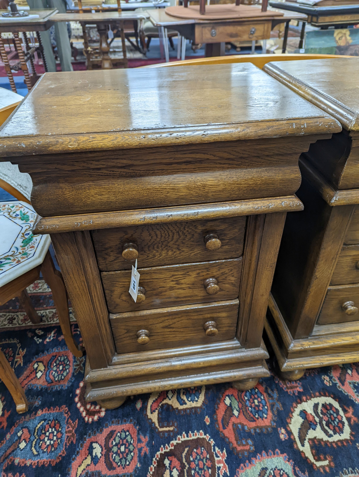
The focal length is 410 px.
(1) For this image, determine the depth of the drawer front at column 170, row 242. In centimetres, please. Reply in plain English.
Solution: In this image, the depth of the drawer front at column 170, row 242 is roughly 91.1 centimetres.
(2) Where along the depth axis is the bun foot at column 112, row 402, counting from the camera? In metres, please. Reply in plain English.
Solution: In camera coordinates, the bun foot at column 112, row 402 has a depth of 1.142 metres.
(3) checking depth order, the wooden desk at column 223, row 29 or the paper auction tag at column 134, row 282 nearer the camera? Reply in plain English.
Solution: Of the paper auction tag at column 134, row 282 and the wooden desk at column 223, row 29, the one nearer the lens is the paper auction tag.
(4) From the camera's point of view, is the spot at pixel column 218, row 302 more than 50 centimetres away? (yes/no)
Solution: yes
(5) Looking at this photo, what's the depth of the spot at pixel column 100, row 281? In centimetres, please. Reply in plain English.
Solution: From where the picture was taken, the spot at pixel column 100, row 281 is about 93.9 centimetres away.
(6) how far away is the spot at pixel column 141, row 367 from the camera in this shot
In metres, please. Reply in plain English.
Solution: The distance between the lens and the spot at pixel column 141, row 367 is 1.082 metres.
